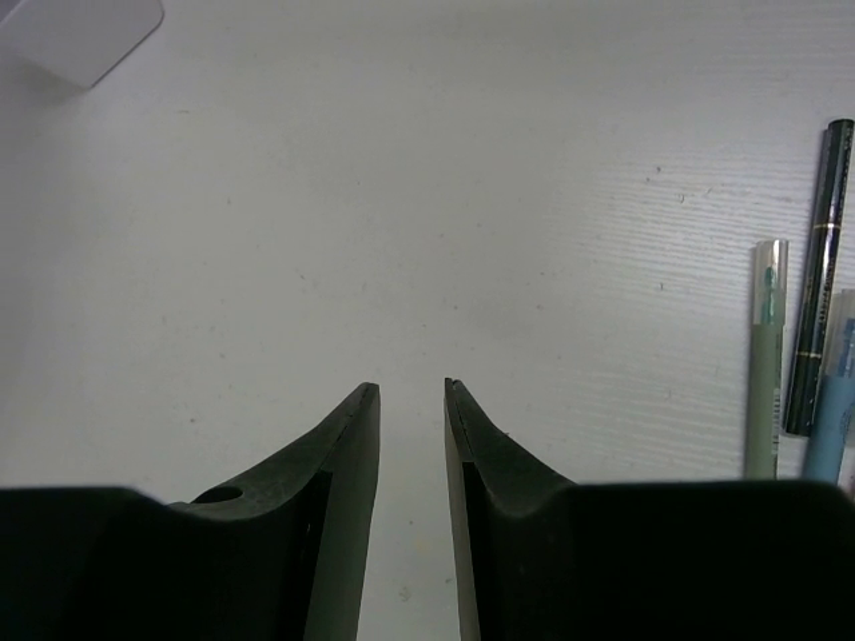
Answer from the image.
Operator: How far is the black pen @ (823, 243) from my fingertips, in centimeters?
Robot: Roughly 20.3 centimeters.
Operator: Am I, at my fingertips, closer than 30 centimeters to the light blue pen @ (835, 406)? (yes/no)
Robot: Yes
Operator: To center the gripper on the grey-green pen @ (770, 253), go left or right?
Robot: I'd say right.
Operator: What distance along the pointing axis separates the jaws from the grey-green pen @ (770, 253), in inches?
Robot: 3.7 inches forward.
